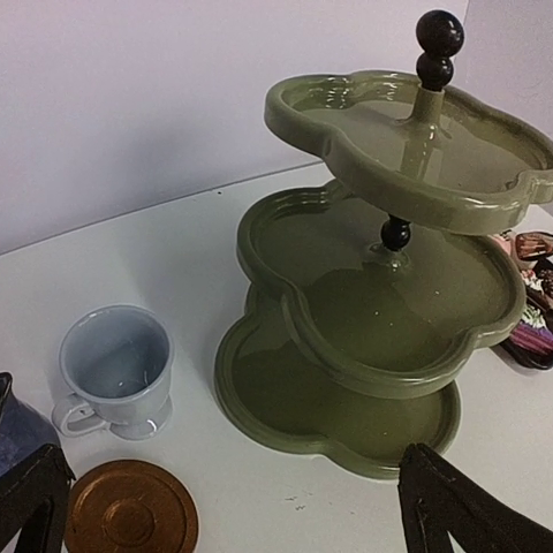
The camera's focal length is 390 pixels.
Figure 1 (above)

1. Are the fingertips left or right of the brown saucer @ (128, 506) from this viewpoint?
right
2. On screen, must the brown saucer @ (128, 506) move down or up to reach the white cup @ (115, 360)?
up
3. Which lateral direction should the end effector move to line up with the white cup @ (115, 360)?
left
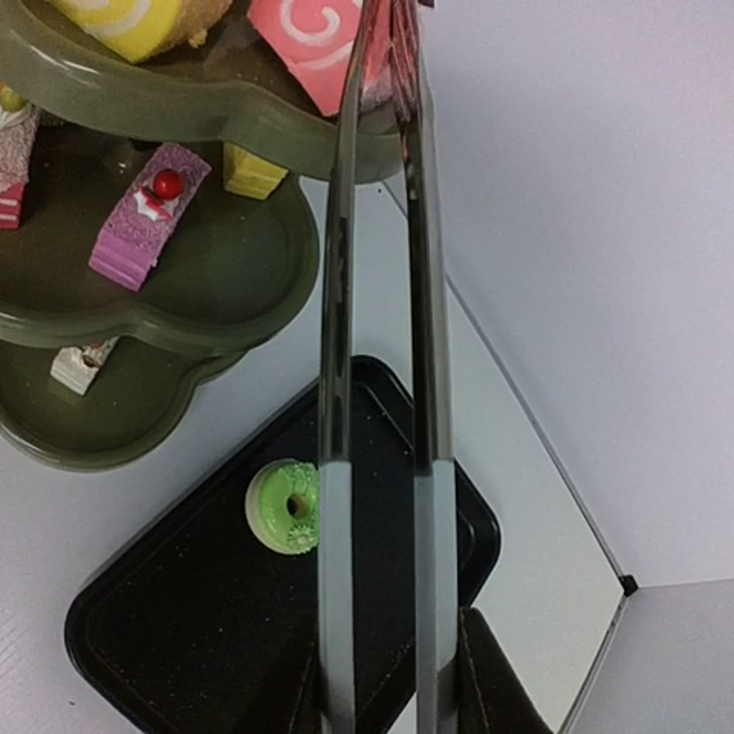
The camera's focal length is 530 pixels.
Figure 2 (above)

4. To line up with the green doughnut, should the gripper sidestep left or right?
left
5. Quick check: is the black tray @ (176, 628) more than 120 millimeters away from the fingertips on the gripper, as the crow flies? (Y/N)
Y
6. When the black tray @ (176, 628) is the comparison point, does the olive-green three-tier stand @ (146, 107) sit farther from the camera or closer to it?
closer
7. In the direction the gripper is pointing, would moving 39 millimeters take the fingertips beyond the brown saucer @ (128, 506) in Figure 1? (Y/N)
N
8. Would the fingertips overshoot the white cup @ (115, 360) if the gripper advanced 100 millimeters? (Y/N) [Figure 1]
N
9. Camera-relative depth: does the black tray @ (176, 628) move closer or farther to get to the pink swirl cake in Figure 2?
closer
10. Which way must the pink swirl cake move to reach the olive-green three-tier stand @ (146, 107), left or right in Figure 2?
left
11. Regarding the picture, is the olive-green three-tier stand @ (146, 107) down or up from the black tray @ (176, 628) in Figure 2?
up
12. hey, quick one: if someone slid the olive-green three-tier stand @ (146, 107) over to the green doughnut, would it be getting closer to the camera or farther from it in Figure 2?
farther
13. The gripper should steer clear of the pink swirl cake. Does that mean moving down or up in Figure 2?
down
